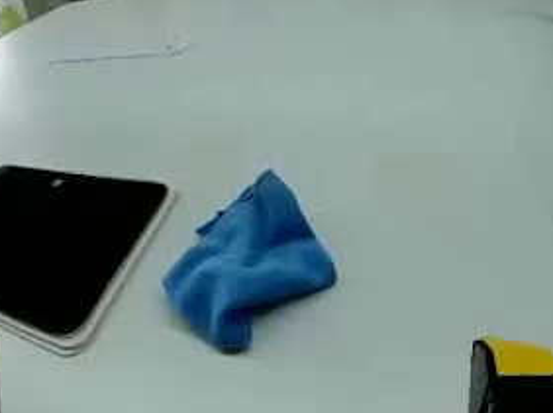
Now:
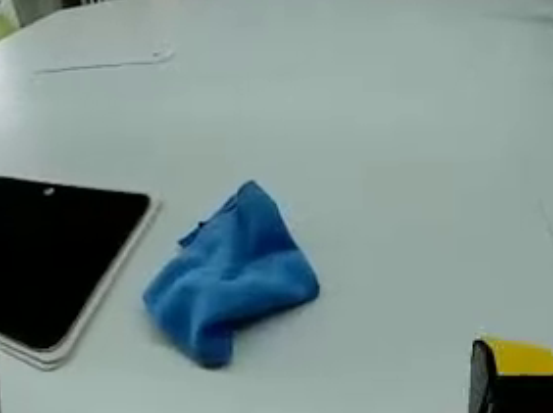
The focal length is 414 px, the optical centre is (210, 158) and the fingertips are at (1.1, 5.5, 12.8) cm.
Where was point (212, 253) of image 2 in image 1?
[231, 241]
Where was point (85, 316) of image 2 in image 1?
[104, 302]
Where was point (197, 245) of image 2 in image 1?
[215, 234]
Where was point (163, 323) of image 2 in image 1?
[184, 309]
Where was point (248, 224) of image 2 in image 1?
[266, 213]
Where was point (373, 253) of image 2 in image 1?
[388, 243]
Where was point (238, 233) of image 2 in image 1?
[257, 221]
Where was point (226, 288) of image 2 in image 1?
[246, 275]
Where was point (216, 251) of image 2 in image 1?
[235, 239]
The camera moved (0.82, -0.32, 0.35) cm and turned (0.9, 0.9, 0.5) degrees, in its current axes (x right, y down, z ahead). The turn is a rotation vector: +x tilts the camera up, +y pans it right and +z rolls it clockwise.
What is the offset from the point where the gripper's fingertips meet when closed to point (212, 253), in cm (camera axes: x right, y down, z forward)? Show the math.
In image 1: (231, 241)
Lens distortion: small
Without the rotation = (231, 241) rotated by (-0.9, -0.9, -0.5) degrees = (225, 248)
Shift in x = 225 - 212 = 13 px
Pixels from centre = 225 - 210 = 15 px
Depth = (focal length × move right - pixels from centre × move ahead) / shift = (414 × 0.82 - 15 × 0.35) / 13 = (339.48 - 5.25) / 13 = 334.23 / 13 = 25.7 cm
Right of the camera = (x - centre x) × depth / focal length = (212 - 210) × 25.7 / 414 = 0.1 cm
Down from the camera = (y - centre y) × depth / focal length = (253 - 158) × 25.7 / 414 = 5.9 cm
From the fingertips = (right, down, depth) - fingertips = (0.1, 5.9, 25.7) - (1.1, 5.5, 12.8) = (-1.0, 0.4, 12.9) cm
Between the fingers? no
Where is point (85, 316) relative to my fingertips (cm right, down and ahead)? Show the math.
In image 1: (104, 302)
Lens distortion: too large to triangulate
Depth ≈ 23.8 cm
Right of the camera ≈ -7.9 cm
Down from the camera ≈ 9.9 cm
From the fingertips = (right, down, depth) - fingertips = (-7.9, 9.9, 23.8) - (1.1, 5.5, 12.8) = (-9.0, 4.4, 11.0) cm
Between the fingers? no
